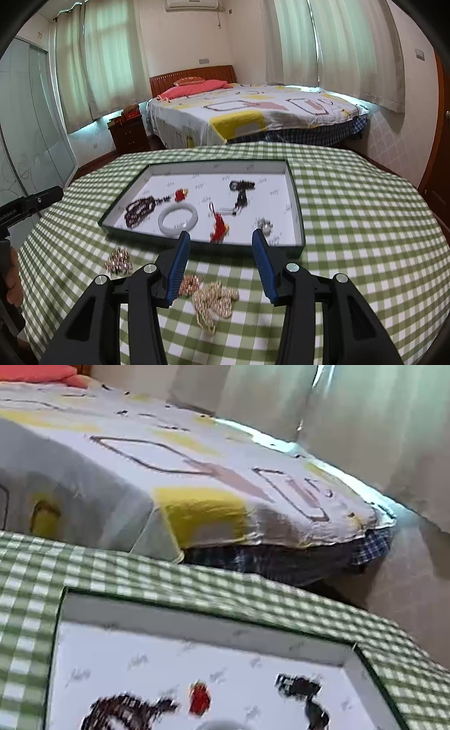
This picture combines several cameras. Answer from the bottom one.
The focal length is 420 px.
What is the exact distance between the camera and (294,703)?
379mm

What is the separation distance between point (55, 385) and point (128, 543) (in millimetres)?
1735

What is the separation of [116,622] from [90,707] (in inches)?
4.33

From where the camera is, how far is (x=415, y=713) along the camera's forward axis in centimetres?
46.2

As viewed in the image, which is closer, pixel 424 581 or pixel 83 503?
pixel 83 503

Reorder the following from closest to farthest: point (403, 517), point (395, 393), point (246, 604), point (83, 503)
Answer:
point (246, 604) < point (83, 503) < point (395, 393) < point (403, 517)

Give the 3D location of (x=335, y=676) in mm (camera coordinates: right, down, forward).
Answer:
(131, 137, 452)

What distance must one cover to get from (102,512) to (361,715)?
0.46 m

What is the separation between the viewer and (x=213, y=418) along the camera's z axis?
213.7 cm

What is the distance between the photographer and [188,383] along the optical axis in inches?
86.30

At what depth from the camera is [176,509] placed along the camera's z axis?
60.3 cm

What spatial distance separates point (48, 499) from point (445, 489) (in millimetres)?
1528

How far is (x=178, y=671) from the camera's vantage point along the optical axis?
355 mm

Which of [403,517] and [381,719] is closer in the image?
[381,719]

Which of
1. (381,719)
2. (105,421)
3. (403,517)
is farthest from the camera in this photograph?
(403,517)

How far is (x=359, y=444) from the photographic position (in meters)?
1.74

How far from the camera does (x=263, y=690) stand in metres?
0.38

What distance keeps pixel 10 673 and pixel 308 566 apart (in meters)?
0.98

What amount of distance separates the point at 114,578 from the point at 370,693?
0.32 metres

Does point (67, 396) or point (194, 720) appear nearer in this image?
point (194, 720)

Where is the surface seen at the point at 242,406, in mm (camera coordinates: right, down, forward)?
(117, -696, 2008)

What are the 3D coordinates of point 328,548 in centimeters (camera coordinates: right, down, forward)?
(30.5, -0.6, 121.7)

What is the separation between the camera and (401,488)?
1.68 m
